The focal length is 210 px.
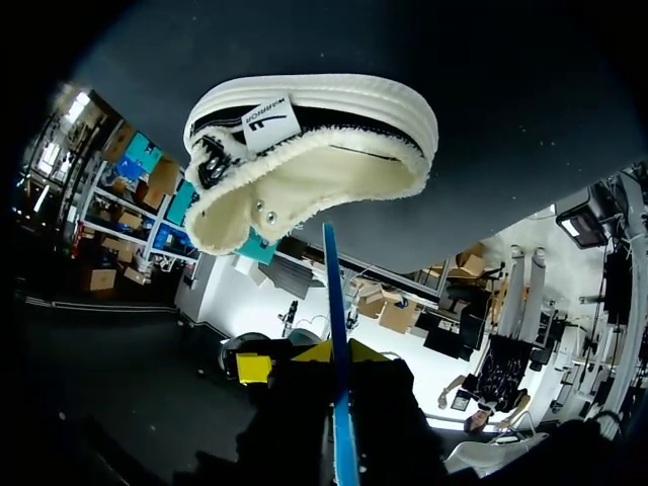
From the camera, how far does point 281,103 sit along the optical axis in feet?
0.322

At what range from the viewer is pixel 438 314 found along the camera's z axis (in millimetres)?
2586

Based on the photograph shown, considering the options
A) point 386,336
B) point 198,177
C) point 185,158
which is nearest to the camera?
point 198,177

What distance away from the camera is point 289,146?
9.8cm

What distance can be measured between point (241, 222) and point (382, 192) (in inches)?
4.51

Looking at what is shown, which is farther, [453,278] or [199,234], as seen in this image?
[453,278]

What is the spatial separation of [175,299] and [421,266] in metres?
5.000

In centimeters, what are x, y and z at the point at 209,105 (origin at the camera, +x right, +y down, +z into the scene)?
(-11.2, -13.2, 12.2)

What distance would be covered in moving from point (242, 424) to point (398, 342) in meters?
3.028

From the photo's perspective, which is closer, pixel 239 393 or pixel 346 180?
pixel 346 180

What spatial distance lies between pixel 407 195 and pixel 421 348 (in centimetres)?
336.3

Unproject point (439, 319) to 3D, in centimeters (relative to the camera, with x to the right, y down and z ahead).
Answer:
(143.4, 85.8, 268.3)

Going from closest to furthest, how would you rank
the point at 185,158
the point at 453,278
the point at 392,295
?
the point at 185,158 < the point at 392,295 < the point at 453,278

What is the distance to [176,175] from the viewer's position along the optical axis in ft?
3.861

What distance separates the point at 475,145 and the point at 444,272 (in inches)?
53.21

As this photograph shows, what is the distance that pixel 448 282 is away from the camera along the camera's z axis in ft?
7.151

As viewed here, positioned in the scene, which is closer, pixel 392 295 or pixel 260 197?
pixel 260 197

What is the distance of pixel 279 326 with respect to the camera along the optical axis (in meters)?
3.437

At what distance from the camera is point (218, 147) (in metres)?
0.121

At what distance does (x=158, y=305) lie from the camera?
3.156m

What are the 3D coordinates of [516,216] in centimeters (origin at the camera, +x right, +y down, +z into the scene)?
(17.2, -4.1, 14.8)

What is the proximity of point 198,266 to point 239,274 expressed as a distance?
3.170 feet

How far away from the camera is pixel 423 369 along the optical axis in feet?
9.360
